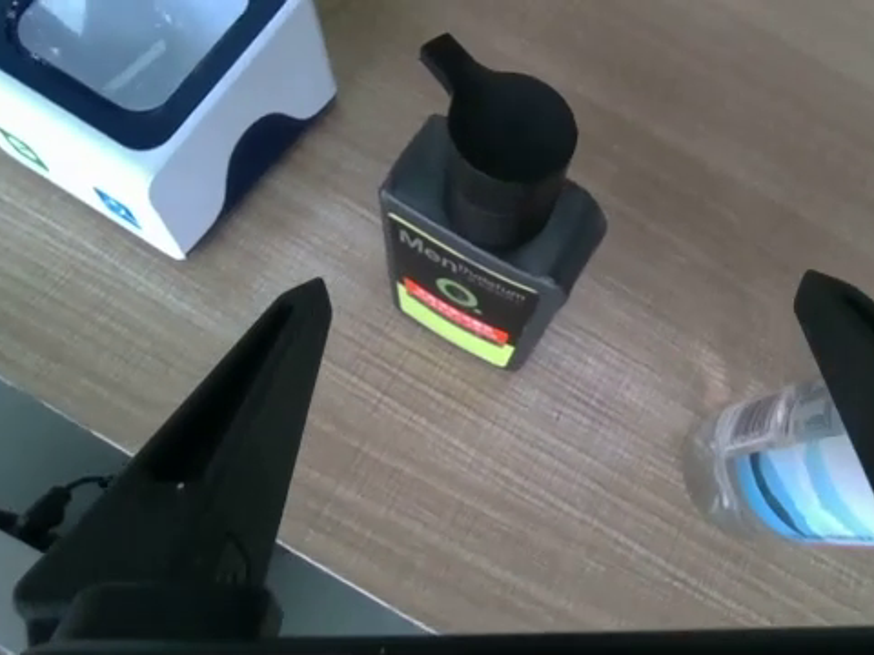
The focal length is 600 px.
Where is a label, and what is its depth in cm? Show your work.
Pixel: (461, 299)
Edges: (394, 262), (521, 332)
Apparent span = sqrt((521 - 394)^2 + (332 - 262)^2) = 145 px
Real span ≈ 4.9 cm
Distance from the camera = focal length * real span / apparent span = 600 * 4.9 / 145 = 20.3 cm
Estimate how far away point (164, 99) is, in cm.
21.7
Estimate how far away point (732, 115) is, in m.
0.32
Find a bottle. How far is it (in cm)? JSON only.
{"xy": [776, 481], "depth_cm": 19.0}
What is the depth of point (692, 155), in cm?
31.1
